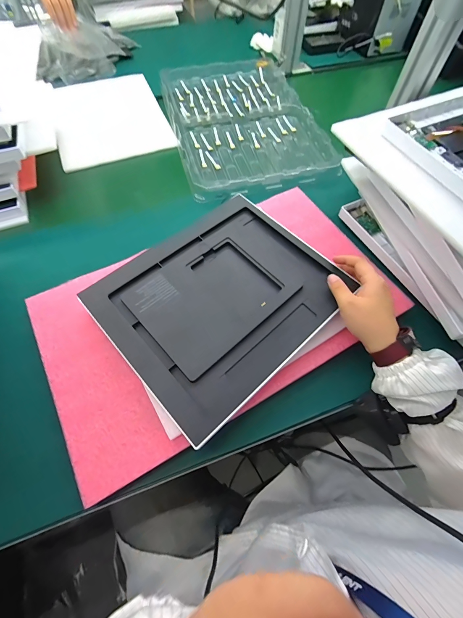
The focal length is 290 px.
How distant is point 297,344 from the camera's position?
37.6 centimetres

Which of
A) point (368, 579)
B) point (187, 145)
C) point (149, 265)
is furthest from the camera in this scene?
point (187, 145)

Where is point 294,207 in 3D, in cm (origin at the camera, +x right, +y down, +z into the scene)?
(11.3, -18.2, 51.1)

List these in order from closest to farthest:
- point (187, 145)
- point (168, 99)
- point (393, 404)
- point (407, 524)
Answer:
point (407, 524) < point (393, 404) < point (187, 145) < point (168, 99)

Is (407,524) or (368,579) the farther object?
(407,524)

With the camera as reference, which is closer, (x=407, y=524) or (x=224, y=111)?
(x=407, y=524)

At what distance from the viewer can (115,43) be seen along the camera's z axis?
31.57 inches

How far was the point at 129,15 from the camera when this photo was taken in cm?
93.6

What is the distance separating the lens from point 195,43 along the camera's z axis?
3.028 feet

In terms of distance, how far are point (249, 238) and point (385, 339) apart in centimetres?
23.5

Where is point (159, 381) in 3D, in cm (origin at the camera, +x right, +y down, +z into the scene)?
(-8.4, 8.4, 33.2)

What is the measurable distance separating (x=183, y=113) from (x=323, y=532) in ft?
2.686

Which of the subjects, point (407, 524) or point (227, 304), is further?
point (227, 304)

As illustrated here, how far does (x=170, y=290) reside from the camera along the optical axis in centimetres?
38.7

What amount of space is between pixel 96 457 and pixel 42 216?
49.1cm

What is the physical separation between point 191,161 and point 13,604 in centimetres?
121.2

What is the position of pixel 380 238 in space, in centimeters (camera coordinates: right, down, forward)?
(25.3, -12.0, 48.6)

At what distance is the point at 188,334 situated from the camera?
36.3cm

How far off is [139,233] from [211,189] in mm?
262

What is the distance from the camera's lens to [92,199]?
0.641 meters

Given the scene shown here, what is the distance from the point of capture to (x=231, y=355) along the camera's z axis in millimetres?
365

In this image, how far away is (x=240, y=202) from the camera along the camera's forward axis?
1.555 feet

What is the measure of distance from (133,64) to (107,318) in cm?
87.4
